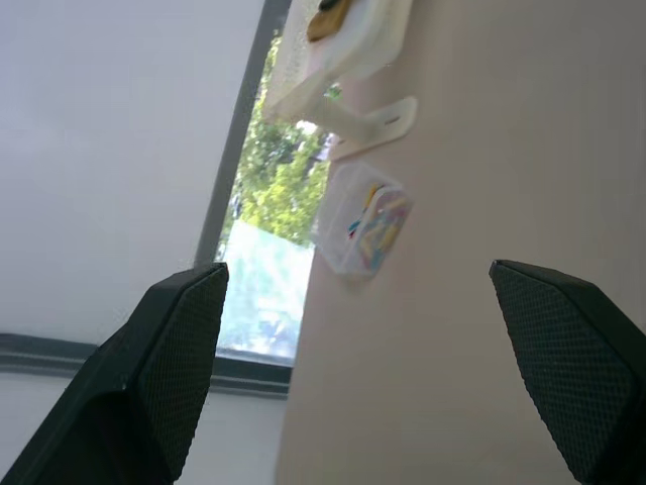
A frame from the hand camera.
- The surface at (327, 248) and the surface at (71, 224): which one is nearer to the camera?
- The surface at (327, 248), it seems.
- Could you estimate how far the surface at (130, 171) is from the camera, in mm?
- Maybe 588 mm.
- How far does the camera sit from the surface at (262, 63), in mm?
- The camera is 707 mm from the surface at (262, 63).
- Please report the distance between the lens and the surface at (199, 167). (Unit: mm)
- Approximately 633 mm.
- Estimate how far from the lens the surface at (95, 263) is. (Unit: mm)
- The camera is 565 mm from the surface at (95, 263).
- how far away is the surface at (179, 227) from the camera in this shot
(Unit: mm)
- That's 613 mm.
